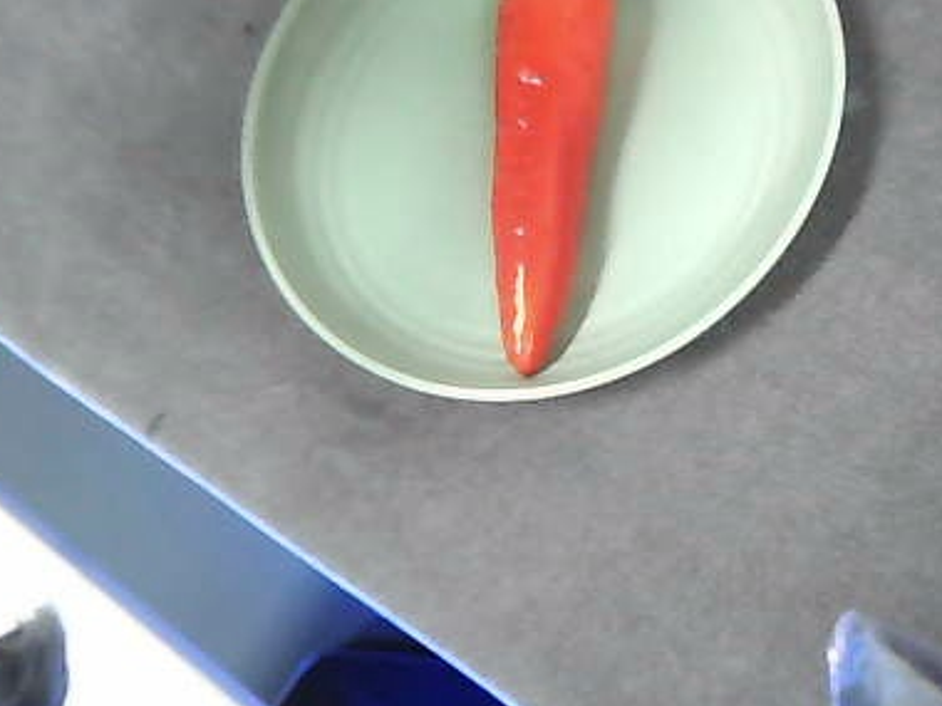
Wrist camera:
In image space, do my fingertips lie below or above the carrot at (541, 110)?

The fingertips appear below the carrot at (541, 110) in the image.

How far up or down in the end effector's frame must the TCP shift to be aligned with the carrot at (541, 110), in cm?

The gripper should go 4.0 centimeters up.

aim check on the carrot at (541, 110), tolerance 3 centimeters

no

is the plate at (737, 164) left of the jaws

no

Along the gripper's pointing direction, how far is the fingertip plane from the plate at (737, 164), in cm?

The plate at (737, 164) is 25.0 centimeters ahead.

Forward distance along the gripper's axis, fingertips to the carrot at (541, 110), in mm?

242 millimeters in the pointing direction.

